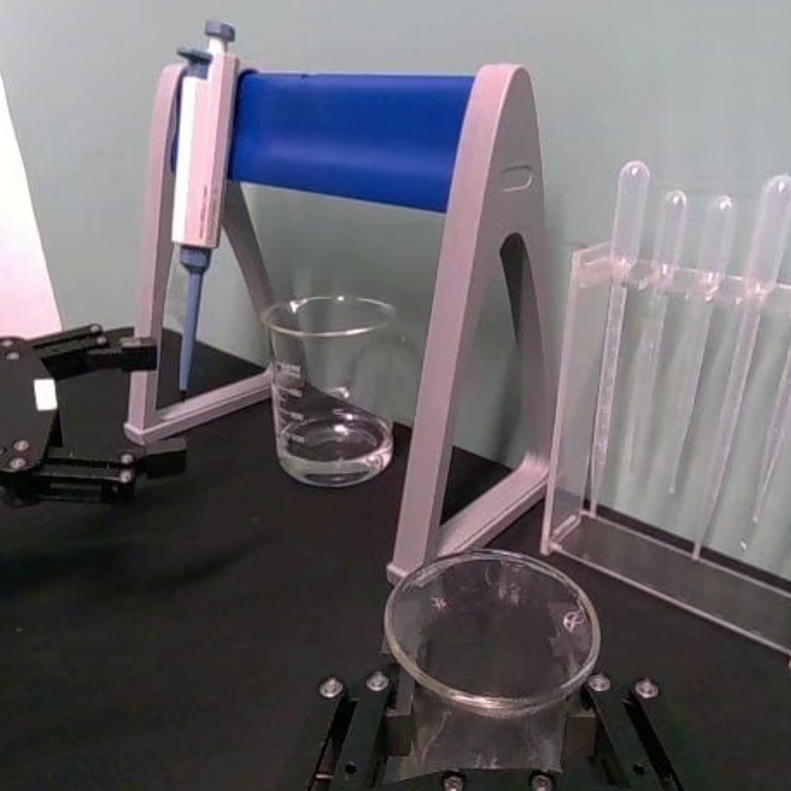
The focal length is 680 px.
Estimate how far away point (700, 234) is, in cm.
32.1
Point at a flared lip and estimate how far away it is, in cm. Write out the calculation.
Pixel: (384, 311)
Edge pixels: (261, 316), (396, 316)
Apparent size = 396 − 261 = 135 px
Real size ≈ 9.2 cm
Distance from the camera = focal length × real size / apparent size = 680 × 9.2 / 135 = 46.3 cm
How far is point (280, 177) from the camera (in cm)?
41.5
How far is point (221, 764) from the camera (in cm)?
28.5
